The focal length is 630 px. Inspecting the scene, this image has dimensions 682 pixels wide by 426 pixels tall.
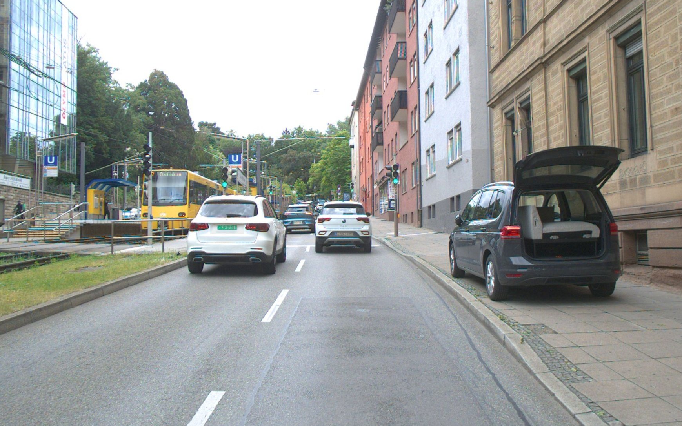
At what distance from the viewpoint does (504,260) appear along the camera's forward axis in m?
8.60

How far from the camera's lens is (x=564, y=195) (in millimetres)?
10337

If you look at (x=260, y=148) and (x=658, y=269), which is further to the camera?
(x=260, y=148)

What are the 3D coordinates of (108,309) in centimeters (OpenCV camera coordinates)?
(-335, 133, 924)

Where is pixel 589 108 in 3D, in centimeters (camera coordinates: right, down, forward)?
(511, -204, 1292)

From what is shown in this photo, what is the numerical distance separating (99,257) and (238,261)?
738cm

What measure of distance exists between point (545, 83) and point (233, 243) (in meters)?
8.06

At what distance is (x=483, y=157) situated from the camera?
72.1 feet

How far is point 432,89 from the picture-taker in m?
29.8

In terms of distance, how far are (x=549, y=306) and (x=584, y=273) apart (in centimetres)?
64

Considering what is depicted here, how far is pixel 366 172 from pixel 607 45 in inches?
2258

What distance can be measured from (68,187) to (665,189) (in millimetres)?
59733

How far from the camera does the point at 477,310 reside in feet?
29.0

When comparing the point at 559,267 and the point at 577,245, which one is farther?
the point at 577,245

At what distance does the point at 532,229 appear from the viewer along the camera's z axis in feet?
28.8

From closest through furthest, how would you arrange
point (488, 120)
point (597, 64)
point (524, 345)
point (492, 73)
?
point (524, 345) < point (597, 64) < point (492, 73) < point (488, 120)

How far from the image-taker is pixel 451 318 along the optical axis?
8794mm

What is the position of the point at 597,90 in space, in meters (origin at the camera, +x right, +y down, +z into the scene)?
(4.97, -2.27, 12.15)

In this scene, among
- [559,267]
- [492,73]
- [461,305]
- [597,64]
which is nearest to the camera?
[559,267]

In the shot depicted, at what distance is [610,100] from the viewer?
38.1 feet

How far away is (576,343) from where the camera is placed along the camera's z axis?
6511 mm

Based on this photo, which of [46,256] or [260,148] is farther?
[260,148]

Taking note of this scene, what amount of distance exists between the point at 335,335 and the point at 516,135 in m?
10.2
